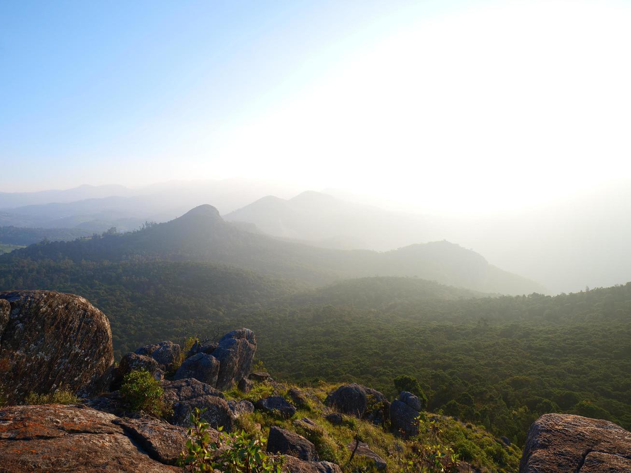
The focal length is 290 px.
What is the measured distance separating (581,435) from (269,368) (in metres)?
41.7

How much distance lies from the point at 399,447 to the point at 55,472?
14.9 meters

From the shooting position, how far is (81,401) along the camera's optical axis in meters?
8.19

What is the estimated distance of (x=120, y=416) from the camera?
7.43m

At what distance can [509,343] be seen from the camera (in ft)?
153

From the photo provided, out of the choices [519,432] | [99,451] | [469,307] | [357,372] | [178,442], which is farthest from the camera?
[469,307]

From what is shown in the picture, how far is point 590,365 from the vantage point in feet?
116

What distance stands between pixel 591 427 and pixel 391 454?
838 cm

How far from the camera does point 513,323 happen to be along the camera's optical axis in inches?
2224

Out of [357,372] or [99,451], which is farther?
[357,372]

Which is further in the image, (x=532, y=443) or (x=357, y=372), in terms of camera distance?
(x=357, y=372)

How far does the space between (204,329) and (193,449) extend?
77.6 m

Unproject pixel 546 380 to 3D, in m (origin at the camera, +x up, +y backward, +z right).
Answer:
(-16.07, -33.28, 25.34)

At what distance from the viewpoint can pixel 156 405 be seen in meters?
8.50

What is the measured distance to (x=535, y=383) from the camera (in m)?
32.7

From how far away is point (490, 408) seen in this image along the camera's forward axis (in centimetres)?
2732

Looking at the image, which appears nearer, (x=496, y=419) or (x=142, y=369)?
(x=142, y=369)

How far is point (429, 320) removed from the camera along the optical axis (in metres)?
70.2

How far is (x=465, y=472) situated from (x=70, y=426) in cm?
1677

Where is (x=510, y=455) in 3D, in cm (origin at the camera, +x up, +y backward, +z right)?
(-1381, -1878, 1215)

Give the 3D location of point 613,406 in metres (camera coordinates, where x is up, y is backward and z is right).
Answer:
(-15.35, -27.20, 26.53)

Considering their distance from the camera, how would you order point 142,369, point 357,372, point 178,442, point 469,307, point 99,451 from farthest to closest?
point 469,307, point 357,372, point 142,369, point 178,442, point 99,451

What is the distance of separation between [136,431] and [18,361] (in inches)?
227
